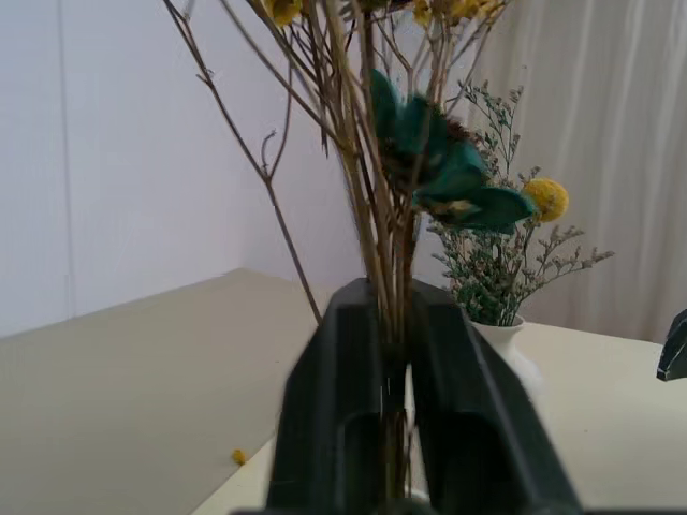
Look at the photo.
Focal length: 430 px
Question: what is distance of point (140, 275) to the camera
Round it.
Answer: 28 inches

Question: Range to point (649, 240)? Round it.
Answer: 48 inches

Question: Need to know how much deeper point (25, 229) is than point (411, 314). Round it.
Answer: 18 inches

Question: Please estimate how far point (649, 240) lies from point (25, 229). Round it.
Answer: 57 inches

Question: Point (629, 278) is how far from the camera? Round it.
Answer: 49 inches

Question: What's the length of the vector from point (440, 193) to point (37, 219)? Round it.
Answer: 24 inches

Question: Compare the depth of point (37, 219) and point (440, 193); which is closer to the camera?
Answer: Point (440, 193)

